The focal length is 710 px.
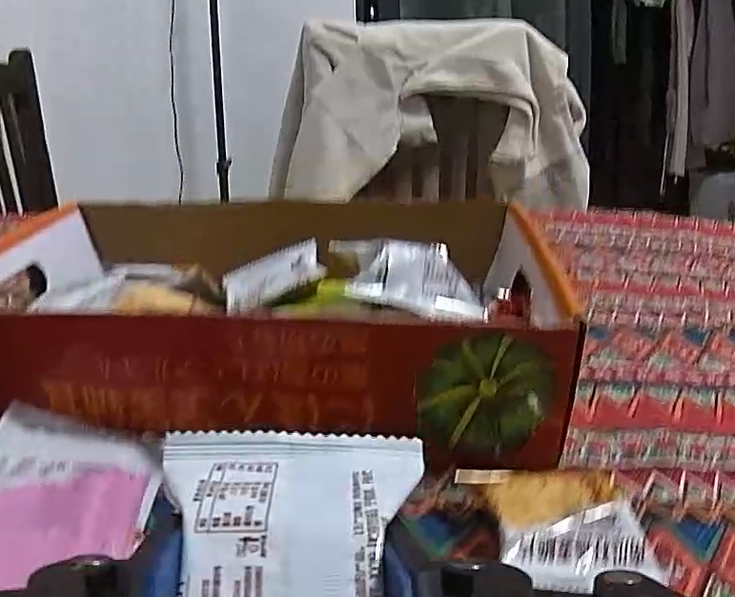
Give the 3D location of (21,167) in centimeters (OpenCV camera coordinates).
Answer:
(-62.5, -25.3, 117.7)

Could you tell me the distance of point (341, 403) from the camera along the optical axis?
11.46 inches

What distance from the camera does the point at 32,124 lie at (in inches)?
46.93

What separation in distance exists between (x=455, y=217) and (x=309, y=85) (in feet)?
2.774

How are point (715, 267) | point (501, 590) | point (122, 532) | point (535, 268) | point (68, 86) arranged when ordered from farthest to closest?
point (68, 86) → point (715, 267) → point (535, 268) → point (122, 532) → point (501, 590)

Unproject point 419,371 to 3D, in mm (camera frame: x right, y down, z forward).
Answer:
(21, 29, 282)

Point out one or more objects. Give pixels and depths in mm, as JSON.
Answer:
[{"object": "white snack packet", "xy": [278, 551], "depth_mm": 120}, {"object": "orange-and-white packet", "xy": [564, 514], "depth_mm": 231}]

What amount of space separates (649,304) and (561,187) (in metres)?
0.782

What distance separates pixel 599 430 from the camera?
328mm

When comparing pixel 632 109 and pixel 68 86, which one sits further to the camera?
pixel 632 109

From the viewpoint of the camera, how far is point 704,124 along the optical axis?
9.961 ft

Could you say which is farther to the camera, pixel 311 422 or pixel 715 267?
pixel 715 267

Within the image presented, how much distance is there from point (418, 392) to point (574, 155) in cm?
104.5

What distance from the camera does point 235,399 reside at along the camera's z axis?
0.963 feet

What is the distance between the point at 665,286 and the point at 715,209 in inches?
131.54

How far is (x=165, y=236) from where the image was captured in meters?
0.504

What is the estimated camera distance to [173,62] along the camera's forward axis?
180.4 cm

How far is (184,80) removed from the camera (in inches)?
71.62
